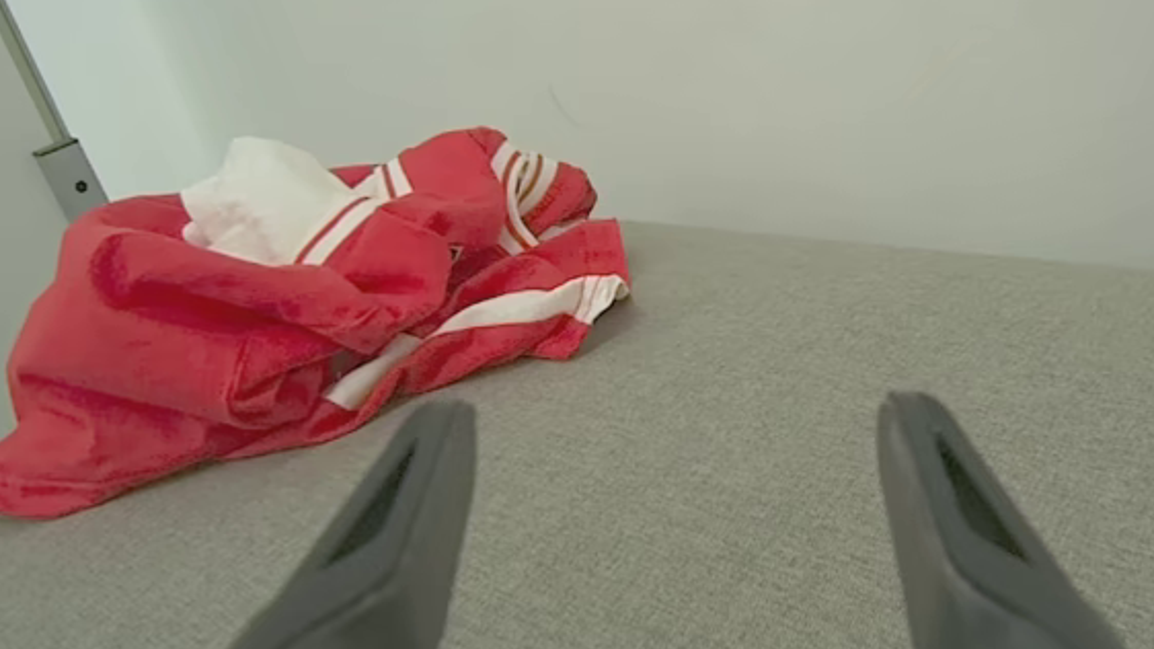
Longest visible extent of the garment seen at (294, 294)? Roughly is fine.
It's 27 cm long.

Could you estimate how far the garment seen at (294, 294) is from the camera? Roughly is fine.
Estimated at 36 cm.

